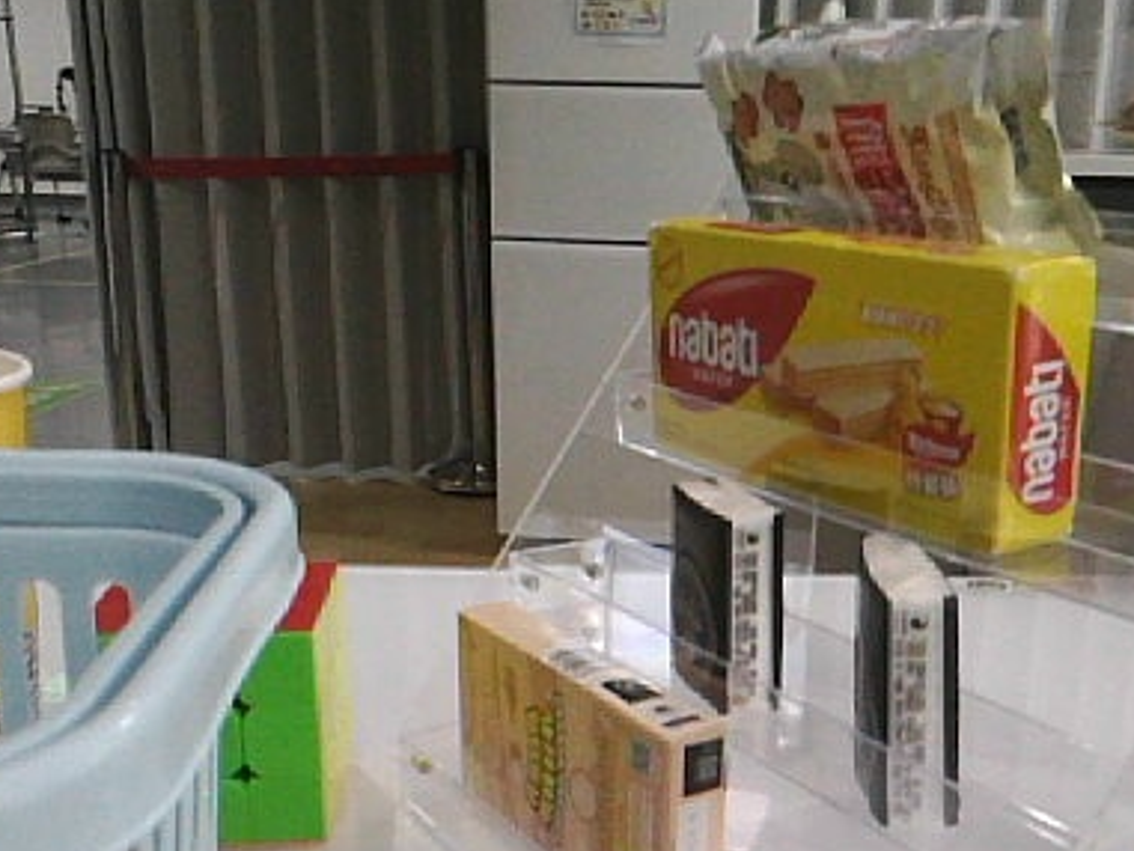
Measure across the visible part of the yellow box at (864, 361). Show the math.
True size ≈ 9.4 cm
Opposite edges: (850, 508), (876, 239)
Size in pixels = sqrt((876 - 850)^2 + (508 - 239)^2) = 270 px
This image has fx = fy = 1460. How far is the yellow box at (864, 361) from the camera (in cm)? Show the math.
Distance from the camera = focal length * true size / size in pixels = 1460 * 9.4 / 270 = 50.8 cm
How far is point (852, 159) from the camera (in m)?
0.544
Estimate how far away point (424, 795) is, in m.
0.622
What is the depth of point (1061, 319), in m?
0.462
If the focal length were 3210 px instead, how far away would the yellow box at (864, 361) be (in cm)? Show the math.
Distance from the camera = focal length * true size / size in pixels = 3210 * 9.4 / 270 = 111.8 cm
